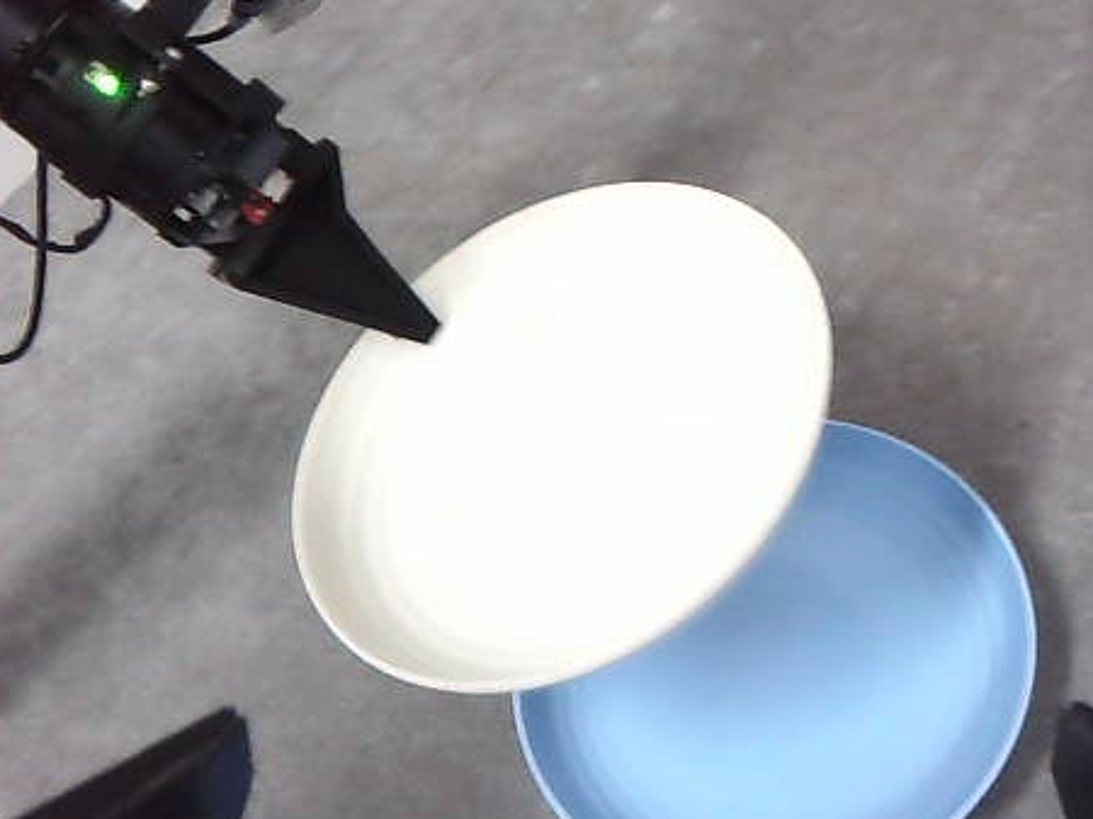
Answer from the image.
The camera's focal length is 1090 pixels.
Query: Want the blue plate @ <795, 742> farther from the image centre? Push it from which side, right or left?
Result: left
Query: Would panning the wrist camera slightly left bring the blue plate @ <795, 742> nearer the image centre?
Result: no
